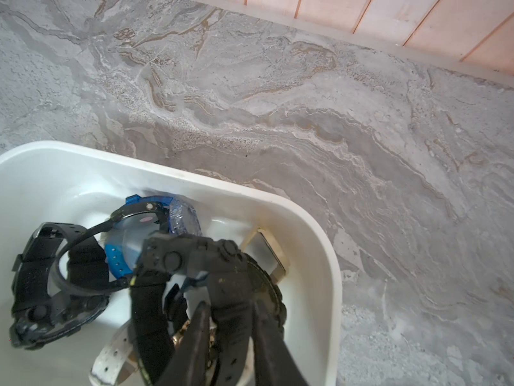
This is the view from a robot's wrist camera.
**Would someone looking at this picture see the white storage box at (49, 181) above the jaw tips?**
Yes.

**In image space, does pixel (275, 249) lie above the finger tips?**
Yes.

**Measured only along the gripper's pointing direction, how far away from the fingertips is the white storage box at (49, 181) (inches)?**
The approach depth from the fingertips to the white storage box is about 3.6 in.

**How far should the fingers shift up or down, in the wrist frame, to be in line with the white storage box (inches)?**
In gripper coordinates, the vertical delta from the gripper's pointing axis to the white storage box is 0.7 in up.

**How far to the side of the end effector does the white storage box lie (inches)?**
For the fingers to line up with the white storage box, the hand should shift 5.7 in to the left.

